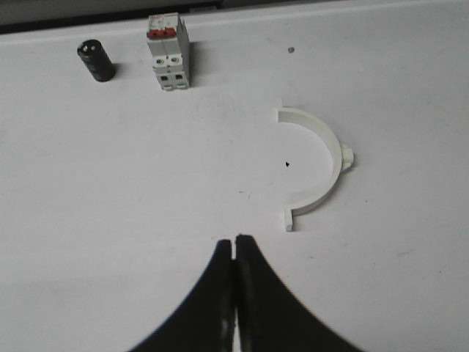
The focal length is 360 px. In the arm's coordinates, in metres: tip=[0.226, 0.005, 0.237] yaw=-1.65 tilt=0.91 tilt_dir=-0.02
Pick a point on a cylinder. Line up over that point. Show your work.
Cylinder: at (91, 53)
Spot straight below the gripper: (264, 343)
Gap right in the picture ~ -0.184 m
Gap up in the picture ~ 0.309 m
Picture right, in the arm's axes = (cos(yaw), sin(yaw)) = (cos(-1.65), sin(-1.65)) = (-0.079, -0.997)
Picture up, in the arm's axes = (-sin(yaw), cos(yaw)) = (0.997, -0.079)
Move = gap right * picture right + gap up * picture up = -0.184 * (-0.079, -0.997) + 0.309 * (0.997, -0.079) = (0.323, 0.159) m
Target = tip + move = (0.226, 0.005) + (0.323, 0.159) = (0.549, 0.164) m
Distance to move = sqrt(0.323**2 + 0.159**2) = 0.360 m
Lined up already (within 0.02 m)? 0.360 >= 0.02, so no
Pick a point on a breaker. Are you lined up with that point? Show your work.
Breaker: at (166, 34)
Spot straight below the gripper: (264, 343)
Gap right in the picture ~ -0.087 m
Gap up in the picture ~ 0.299 m
Picture right, in the arm's axes = (cos(yaw), sin(yaw)) = (cos(-1.65), sin(-1.65)) = (-0.079, -0.997)
Picture up, in the arm's axes = (-sin(yaw), cos(yaw)) = (0.997, -0.079)
Move = gap right * picture right + gap up * picture up = -0.087 * (-0.079, -0.997) + 0.299 * (0.997, -0.079) = (0.305, 0.063) m
Target = tip + move = (0.226, 0.005) + (0.305, 0.063) = (0.531, 0.068) m
Distance to move = sqrt(0.305**2 + 0.063**2) = 0.311 m
Lined up (within 0.02 m)? 0.311 >= 0.02, so no
